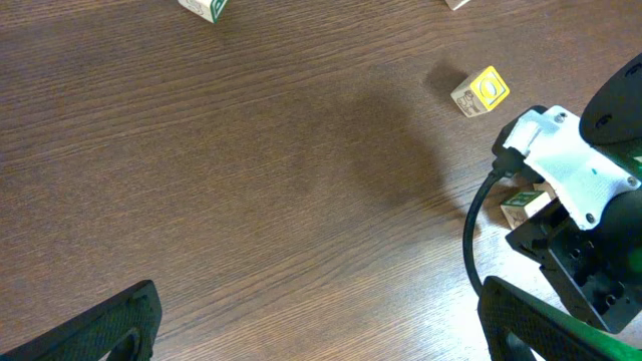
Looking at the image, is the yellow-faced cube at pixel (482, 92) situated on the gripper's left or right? Right.
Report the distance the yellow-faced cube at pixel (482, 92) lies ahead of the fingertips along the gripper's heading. 22.1 cm.
